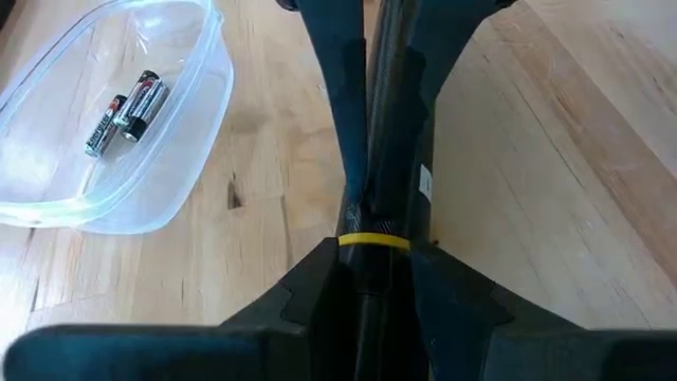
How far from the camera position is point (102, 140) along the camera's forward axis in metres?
0.176

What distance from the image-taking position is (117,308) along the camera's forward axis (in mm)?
142

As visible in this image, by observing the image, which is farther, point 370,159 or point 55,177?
point 55,177

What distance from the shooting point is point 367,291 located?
0.097 meters

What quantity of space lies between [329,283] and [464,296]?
0.093ft

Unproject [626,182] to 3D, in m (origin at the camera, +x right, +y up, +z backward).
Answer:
(0.119, 0.004, -0.141)

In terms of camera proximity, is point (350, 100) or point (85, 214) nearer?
point (350, 100)

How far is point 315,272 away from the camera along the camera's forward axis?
7.9 cm

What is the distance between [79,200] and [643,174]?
0.246m

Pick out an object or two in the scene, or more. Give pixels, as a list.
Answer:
- clear plastic tub (160,180)

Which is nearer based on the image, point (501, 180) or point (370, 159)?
point (370, 159)

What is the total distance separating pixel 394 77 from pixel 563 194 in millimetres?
93

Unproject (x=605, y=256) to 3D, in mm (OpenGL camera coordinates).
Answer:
(101, -25, -130)

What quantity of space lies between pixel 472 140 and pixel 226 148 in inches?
4.70

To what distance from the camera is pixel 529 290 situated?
128mm

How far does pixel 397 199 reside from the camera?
10.7 centimetres

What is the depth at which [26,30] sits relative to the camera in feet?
0.764

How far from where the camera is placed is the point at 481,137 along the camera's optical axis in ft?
0.525
